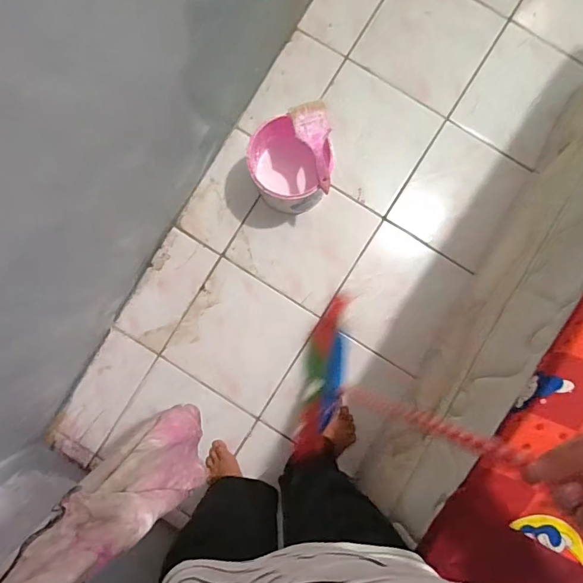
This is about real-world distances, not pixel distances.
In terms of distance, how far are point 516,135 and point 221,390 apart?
3.055 ft

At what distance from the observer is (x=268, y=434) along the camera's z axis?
1.009 m

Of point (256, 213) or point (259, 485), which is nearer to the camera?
point (259, 485)

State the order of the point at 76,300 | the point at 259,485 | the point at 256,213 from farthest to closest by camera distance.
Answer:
the point at 256,213 > the point at 259,485 > the point at 76,300

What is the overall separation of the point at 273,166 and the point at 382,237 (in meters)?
0.305

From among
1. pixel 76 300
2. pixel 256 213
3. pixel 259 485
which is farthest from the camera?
pixel 256 213

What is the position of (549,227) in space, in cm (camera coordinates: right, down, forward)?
(45.0, -11.2, 74.8)

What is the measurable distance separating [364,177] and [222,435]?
725mm

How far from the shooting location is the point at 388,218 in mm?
1040

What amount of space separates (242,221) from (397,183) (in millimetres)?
381

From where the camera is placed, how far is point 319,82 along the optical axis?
3.341 feet

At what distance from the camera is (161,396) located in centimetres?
103.6

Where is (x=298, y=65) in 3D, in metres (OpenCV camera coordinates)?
(0.018, -0.537, 1.018)

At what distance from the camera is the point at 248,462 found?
3.284 feet

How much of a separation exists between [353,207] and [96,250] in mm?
576

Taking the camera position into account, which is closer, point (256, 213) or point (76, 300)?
point (76, 300)

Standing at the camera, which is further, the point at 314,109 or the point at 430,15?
the point at 430,15

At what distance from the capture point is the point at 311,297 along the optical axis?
1.027m

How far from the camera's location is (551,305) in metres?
0.593

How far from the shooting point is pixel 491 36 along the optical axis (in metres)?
1.010

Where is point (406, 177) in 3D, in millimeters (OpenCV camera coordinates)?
(271, -269, 1012)

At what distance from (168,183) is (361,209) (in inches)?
17.66

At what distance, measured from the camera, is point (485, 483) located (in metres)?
0.493
